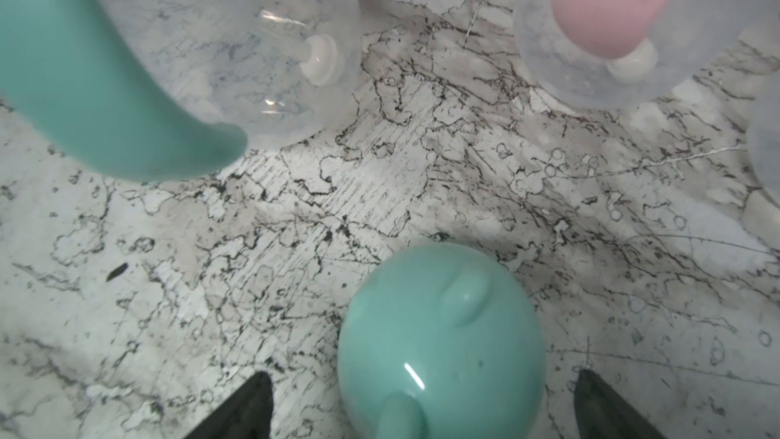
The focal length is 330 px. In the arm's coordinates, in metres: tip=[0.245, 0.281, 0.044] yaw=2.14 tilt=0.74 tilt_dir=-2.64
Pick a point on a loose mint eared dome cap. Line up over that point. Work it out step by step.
Loose mint eared dome cap: pixel (440, 364)
Going straight down, the gripper lands at: (427, 394)
Error right in the image ≈ 0.002 m
Error up in the image ≈ 0.011 m
Image right, in the arm's axes = (cos(yaw), sin(yaw)) = (cos(2.14), sin(2.14)) = (-0.539, 0.842)
Image up, in the arm's axes = (-sin(yaw), cos(yaw)) = (-0.842, -0.539)
Move = error right × image right + error up × image up = 0.002 × (-0.539, 0.842) + 0.011 × (-0.842, -0.539) = (-0.010, -0.004) m
Goal = tip + move = (0.245, 0.281) + (-0.010, -0.004) = (0.235, 0.277) m
Distance to move = √((-0.010)² + (-0.004)²) = 0.011 m
Lined up already (within 0.02 m)? 0.011 < 0.02, so yes
